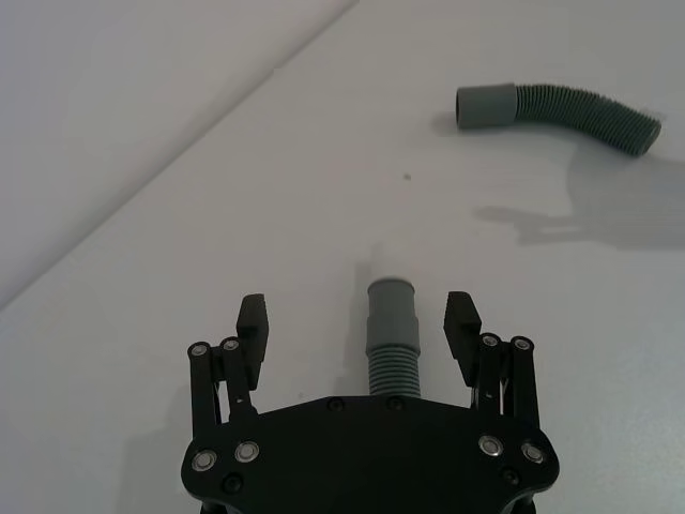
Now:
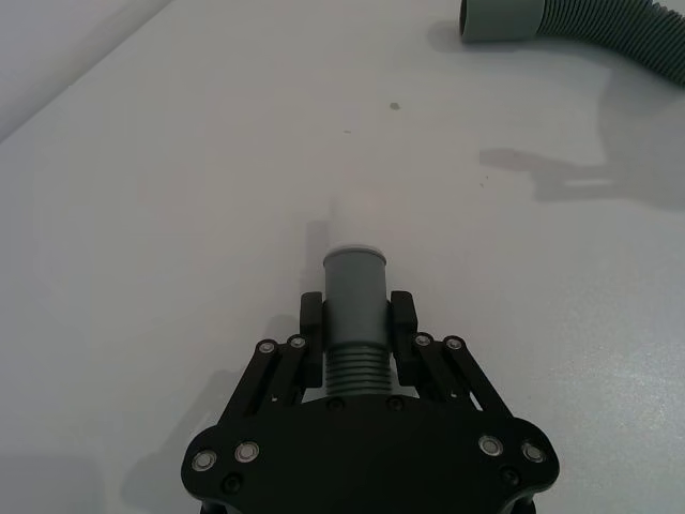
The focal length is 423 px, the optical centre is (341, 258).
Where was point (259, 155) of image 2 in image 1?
[308, 218]
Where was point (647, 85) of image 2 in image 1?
[606, 154]
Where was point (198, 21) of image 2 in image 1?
[259, 122]
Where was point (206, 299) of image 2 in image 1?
[275, 319]
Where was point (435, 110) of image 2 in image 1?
[439, 180]
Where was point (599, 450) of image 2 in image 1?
[573, 426]
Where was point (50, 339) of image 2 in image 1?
[168, 348]
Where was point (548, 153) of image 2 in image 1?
[528, 209]
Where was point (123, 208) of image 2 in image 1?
[213, 257]
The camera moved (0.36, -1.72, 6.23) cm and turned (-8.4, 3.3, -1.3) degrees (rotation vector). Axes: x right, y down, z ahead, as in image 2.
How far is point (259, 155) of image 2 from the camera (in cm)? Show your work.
Match in image 1: (308, 218)
Lens distortion: small
Corrected for the turn = (308, 218) rotated by (8.4, -3.3, 1.3) degrees = (284, 153)
Parallax in x = 284 - 259 = 25 px
Pixels from centre = 284 - 341 = -57 px
Depth = (focal length * move right - pixels from centre * move ahead) / parallax = (423 * 0.36 - (-57) * 6.23) / 25 = (152.28 - (-355.11)) / 25 = 507.39 / 25 = 20.3 cm
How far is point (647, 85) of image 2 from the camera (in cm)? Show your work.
Match in image 1: (606, 154)
Lens distortion: small
Corrected for the turn = (606, 154) rotated by (8.4, -3.3, 1.3) degrees = (587, 96)
Parallax in x = 587 - 647 = -60 px
Pixels from centre = 587 - 341 = 246 px
Depth = (focal length * move right - pixels from centre * move ahead) / parallax = (423 * 0.36 - 246 * 6.23) / (-60) = (152.28 - 1532.58) / (-60) = -1380.3 / (-60) = 23.0 cm
